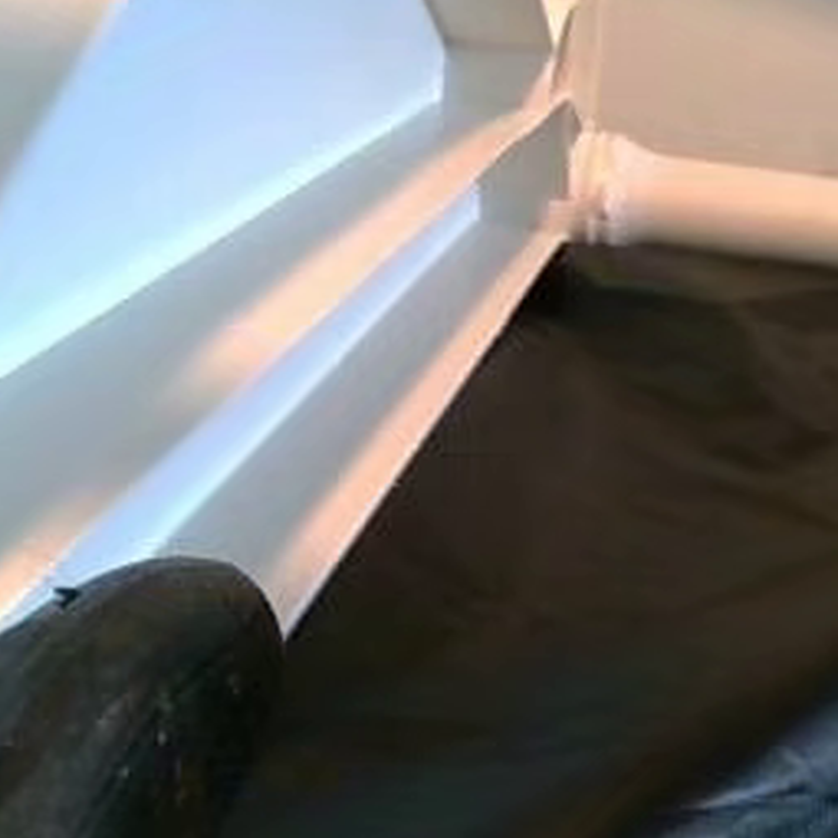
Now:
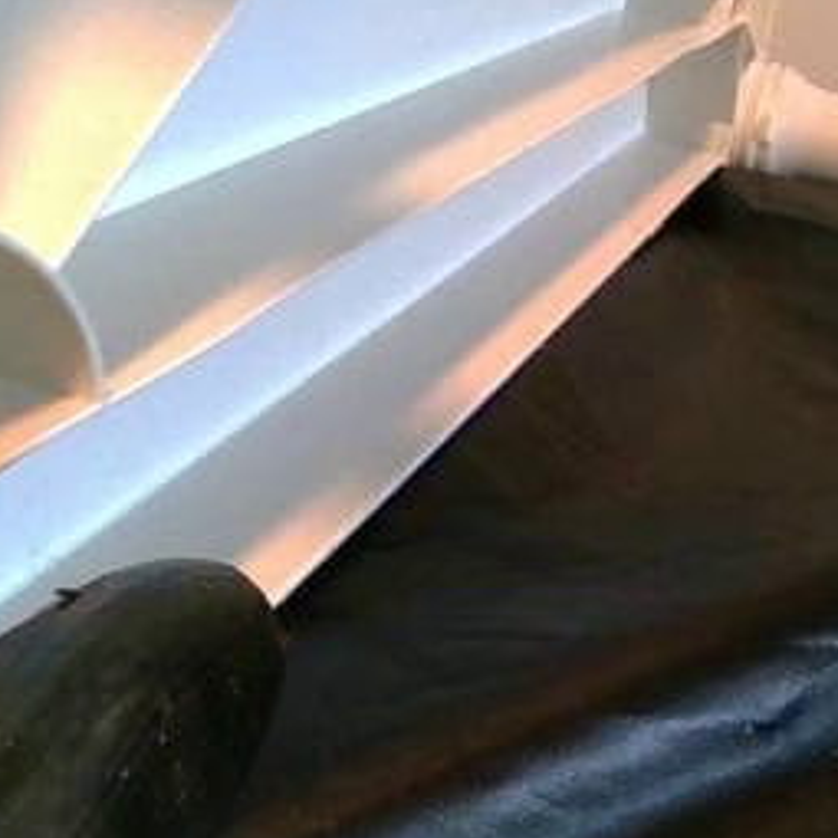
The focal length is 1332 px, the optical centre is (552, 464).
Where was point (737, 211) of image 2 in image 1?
[583, 290]
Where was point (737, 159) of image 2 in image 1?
[579, 234]
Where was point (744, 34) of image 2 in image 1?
[568, 110]
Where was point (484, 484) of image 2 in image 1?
[348, 657]
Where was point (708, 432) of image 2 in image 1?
[580, 553]
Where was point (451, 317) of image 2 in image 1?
[296, 460]
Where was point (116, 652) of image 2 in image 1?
on the gripper
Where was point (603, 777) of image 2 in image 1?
out of view
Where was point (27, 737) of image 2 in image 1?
on the gripper
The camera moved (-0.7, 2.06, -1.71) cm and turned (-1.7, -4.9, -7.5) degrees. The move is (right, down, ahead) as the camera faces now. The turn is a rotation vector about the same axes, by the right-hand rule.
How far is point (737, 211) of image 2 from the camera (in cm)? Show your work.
In image 1: (583, 290)
Lens distortion: small
Corrected for the turn = (583, 290) rotated by (1.7, 4.9, 7.5) degrees = (723, 262)
Parallax in y = 262 − 211 = 51 px
Pixels from centre = 262 − 464 = -202 px
Depth = (focal length × move down − pixels from centre × move ahead) ÷ parallax = (1332 × 2.06 − (-202) × (-1.71)) ÷ 51 = (2743.92 − 345.42) ÷ 51 = 2398.5 ÷ 51 = 47.0 cm
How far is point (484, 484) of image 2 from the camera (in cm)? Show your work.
In image 1: (348, 657)
Lens distortion: small
Corrected for the turn = (348, 657) rotated by (1.7, 4.9, 7.5) degrees = (443, 595)
Parallax in y = 595 − 484 = 111 px
Pixels from centre = 595 − 464 = 131 px
Depth = (focal length × move down − pixels from centre × move ahead) ÷ parallax = (1332 × 2.06 − 131 × (-1.71)) ÷ 111 = (2743.92 − (-224.01)) ÷ 111 = 2967.93 ÷ 111 = 26.7 cm
